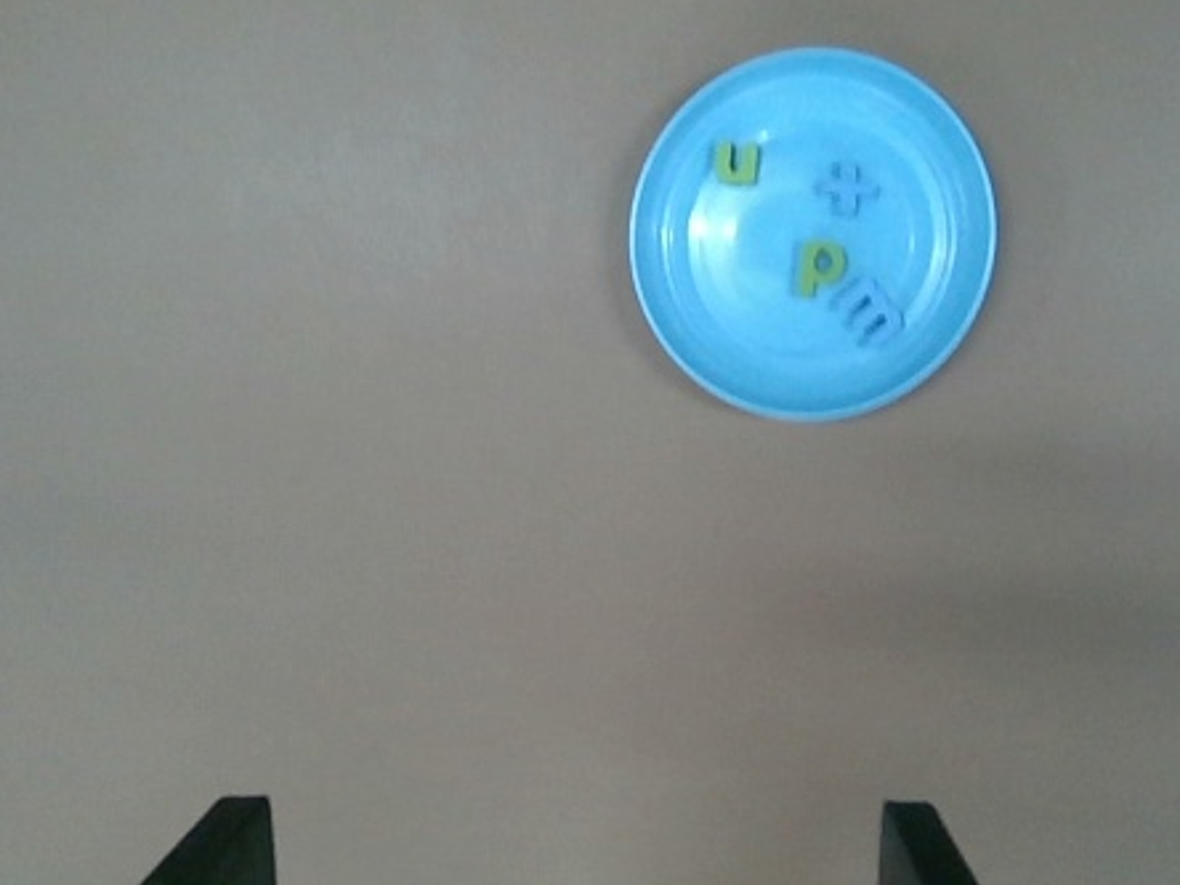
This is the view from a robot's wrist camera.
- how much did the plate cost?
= can't tell from the photo
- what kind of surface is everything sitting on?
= a plain grey-brown surface
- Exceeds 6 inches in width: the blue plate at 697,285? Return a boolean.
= True
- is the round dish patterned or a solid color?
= solid color, no pattern
